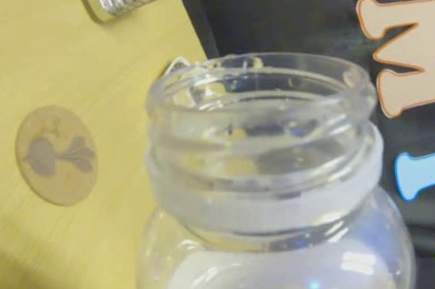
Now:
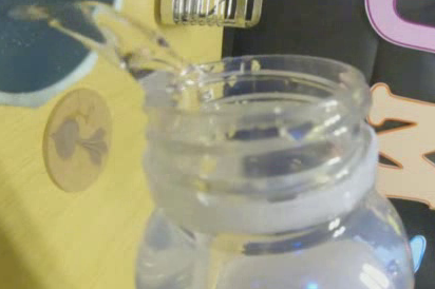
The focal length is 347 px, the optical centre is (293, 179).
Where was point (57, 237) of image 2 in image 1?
[79, 250]
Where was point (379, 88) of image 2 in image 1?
[364, 1]
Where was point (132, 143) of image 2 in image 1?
[124, 137]
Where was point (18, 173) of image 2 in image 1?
[8, 203]
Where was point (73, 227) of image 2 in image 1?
[93, 235]
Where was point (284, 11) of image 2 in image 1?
out of view
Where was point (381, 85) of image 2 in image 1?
out of view
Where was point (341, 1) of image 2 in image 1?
out of view
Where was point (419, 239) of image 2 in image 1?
out of view
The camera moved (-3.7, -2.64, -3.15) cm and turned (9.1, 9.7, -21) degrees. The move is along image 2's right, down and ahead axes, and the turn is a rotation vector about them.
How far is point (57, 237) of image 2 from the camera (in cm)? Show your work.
Match in image 1: (79, 250)
Lens distortion: too large to triangulate
Estimated depth ~ 21.8 cm
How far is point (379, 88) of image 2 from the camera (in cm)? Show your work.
Match in image 1: (364, 1)
Lens distortion: too large to triangulate
Estimated depth ~ 81.2 cm
